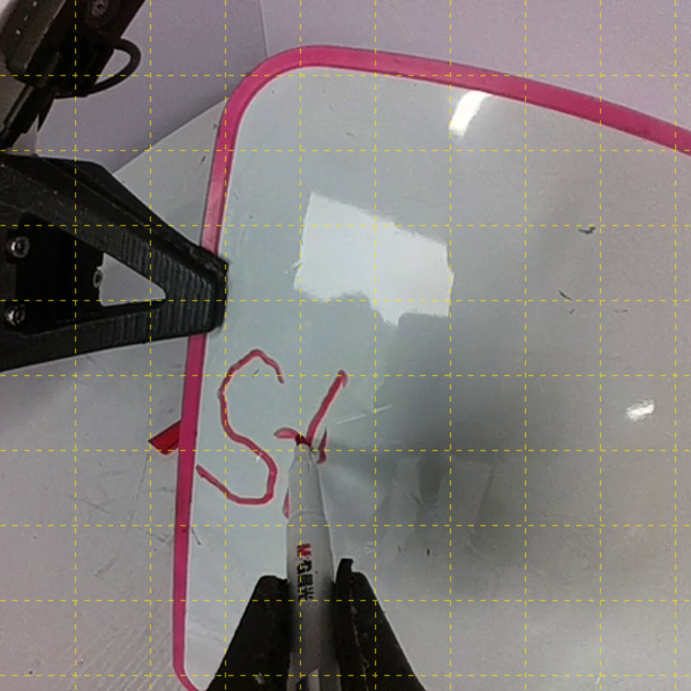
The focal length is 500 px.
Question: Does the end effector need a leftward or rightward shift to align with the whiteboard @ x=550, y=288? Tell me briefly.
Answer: That's right.

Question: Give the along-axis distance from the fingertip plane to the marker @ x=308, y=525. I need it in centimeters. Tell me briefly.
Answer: Approximately 1.0 cm.

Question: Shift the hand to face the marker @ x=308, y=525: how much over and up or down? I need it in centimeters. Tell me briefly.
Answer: The move is 0.2 cm left and 1.0 cm up.

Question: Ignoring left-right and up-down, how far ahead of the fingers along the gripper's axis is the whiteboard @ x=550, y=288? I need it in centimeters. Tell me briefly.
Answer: Around 4.7 cm forward.

